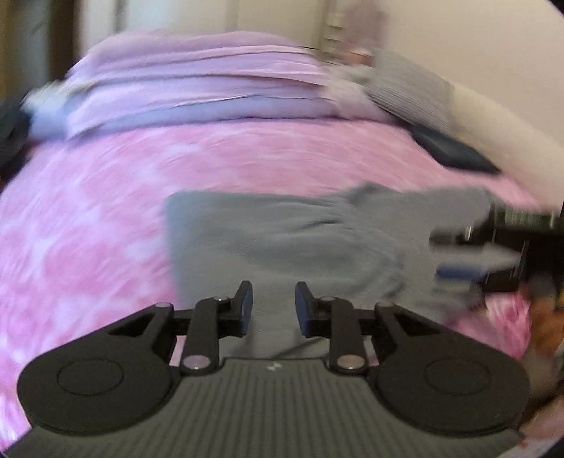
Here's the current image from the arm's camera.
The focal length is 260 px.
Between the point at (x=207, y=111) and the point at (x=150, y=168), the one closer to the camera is the point at (x=150, y=168).
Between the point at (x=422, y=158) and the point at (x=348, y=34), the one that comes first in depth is the point at (x=422, y=158).
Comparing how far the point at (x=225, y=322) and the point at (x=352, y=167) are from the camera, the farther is the point at (x=352, y=167).
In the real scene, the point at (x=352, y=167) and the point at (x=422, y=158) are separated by 31.8cm, point to point.
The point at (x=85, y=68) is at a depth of 40.6cm.
